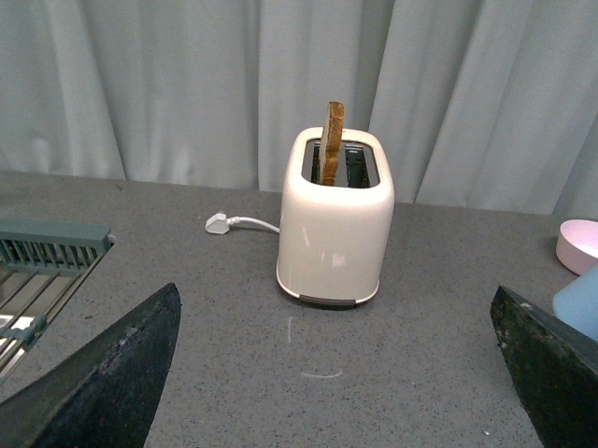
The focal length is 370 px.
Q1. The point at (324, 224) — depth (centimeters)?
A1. 40.1cm.

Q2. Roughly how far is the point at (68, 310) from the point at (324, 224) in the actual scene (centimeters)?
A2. 33.1cm.

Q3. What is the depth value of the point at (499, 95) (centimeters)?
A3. 57.9cm.

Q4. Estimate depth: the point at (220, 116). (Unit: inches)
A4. 25.8in.

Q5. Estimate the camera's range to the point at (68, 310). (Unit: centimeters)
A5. 45.3cm.

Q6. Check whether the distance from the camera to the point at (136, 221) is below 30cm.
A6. No.

